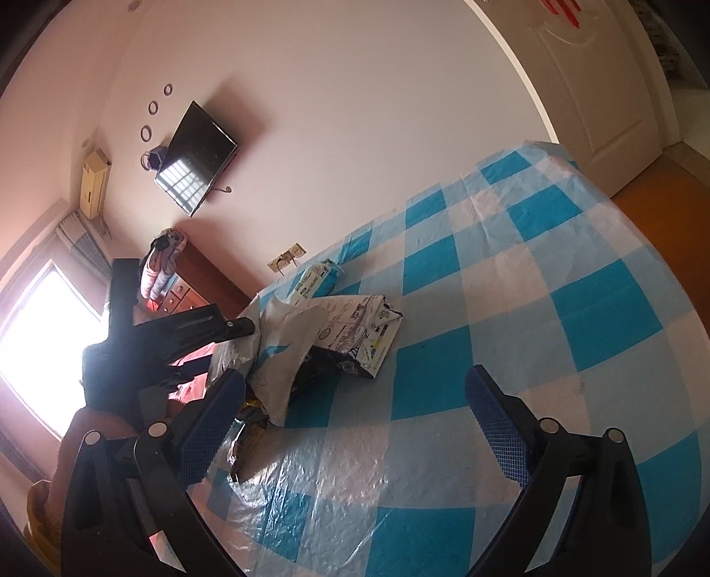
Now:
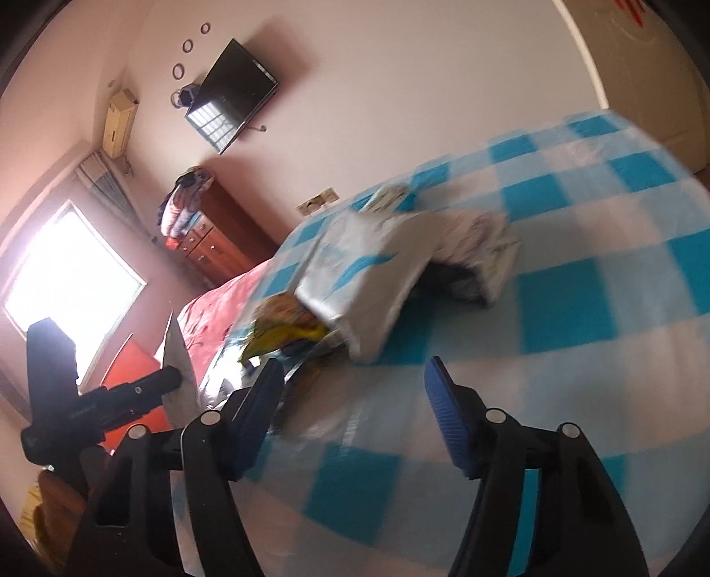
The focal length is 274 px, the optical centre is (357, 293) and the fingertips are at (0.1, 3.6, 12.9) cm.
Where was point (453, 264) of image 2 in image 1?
[332, 350]
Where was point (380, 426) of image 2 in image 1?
[299, 473]
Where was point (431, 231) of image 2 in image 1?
[315, 323]
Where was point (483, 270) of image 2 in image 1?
[357, 352]
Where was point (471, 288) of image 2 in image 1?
[352, 366]
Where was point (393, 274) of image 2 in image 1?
[289, 361]
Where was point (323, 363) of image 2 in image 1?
[262, 426]
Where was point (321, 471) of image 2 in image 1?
[264, 507]
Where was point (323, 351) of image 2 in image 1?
[258, 417]
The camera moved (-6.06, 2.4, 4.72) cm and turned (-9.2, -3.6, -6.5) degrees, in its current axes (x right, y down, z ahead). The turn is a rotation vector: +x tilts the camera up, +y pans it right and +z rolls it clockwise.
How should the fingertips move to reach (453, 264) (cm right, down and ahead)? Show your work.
In image 1: (332, 350)
Lens distortion: small
With the camera's turn undone = (332, 350) rotated by (9.2, 3.6, 6.5) degrees = (346, 303)
Disparity in x = 346 − 453 = -107 px
Pixels from centre = 346 − 357 = -11 px
Depth = (focal length × move right − pixels from centre × move ahead) ÷ disparity = (274 × (-6.06) − (-11) × 4.72) ÷ (-107) = (-1660.44 − (-51.92)) ÷ (-107) = -1608.52 ÷ (-107) = 15.0 cm
Right of the camera ≈ 5.5 cm
Down from the camera ≈ -1.7 cm
From the fingertips = (right, down, depth) − fingertips = (5.5, -1.7, 15.0) − (0.1, 3.6, 12.9) = (5.4, -5.3, 2.1) cm
Would closing now pinch that exact spot? no
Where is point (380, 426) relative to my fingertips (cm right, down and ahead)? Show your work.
In image 1: (299, 473)
Lens distortion: too large to triangulate
Depth by eye ≈ 14.5 cm
Right of the camera ≈ 1.4 cm
Down from the camera ≈ 7.7 cm
From the fingertips = (right, down, depth) − fingertips = (1.4, 7.7, 14.5) − (0.1, 3.6, 12.9) = (1.3, 4.1, 1.6) cm
Would closing now pinch that exact spot? no
